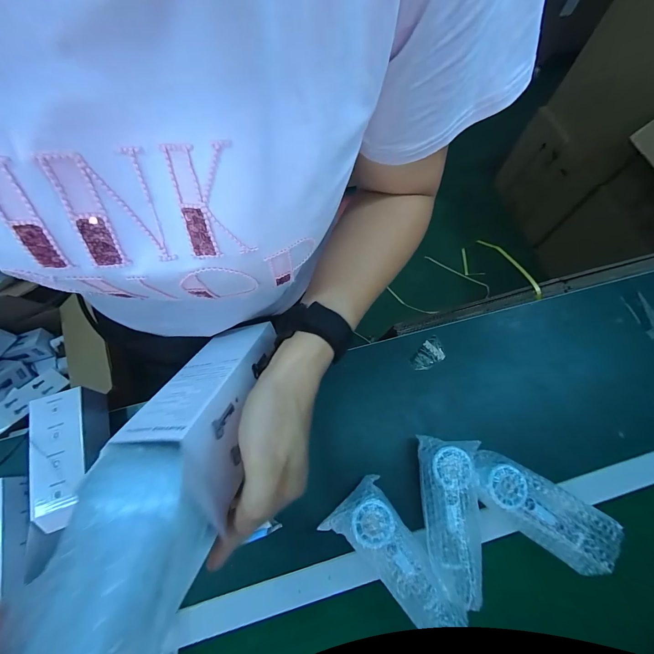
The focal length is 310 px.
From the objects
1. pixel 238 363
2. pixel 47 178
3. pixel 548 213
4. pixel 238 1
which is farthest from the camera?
pixel 548 213

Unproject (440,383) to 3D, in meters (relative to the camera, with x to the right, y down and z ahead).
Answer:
(0.206, 0.103, 0.564)

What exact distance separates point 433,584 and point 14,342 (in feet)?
4.231

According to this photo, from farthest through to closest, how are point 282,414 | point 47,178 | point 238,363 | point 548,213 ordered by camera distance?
point 548,213
point 238,363
point 282,414
point 47,178

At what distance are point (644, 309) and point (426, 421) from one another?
0.496 m

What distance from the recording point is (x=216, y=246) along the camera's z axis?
16.8 centimetres

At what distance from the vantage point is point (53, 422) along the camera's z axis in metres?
0.446

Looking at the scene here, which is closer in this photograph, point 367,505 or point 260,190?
point 260,190

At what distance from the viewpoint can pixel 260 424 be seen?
19.4 cm

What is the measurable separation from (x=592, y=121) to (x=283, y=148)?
155.4 cm

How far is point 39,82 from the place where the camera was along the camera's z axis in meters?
0.122

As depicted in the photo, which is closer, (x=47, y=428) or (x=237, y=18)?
(x=237, y=18)

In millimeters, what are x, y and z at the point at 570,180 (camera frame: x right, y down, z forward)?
(946, -570, 1208)

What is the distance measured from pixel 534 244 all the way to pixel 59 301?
188.2cm

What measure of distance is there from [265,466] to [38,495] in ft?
1.399

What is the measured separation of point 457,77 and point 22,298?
118.5cm

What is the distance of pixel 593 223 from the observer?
115.4cm

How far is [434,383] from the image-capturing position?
0.564 meters

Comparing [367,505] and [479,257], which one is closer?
[367,505]

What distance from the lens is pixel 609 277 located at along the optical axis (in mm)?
747

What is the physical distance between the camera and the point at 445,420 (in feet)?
1.732

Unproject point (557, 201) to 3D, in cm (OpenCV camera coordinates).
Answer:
(95.4, -51.8, 128.7)

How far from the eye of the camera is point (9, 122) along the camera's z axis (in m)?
0.122
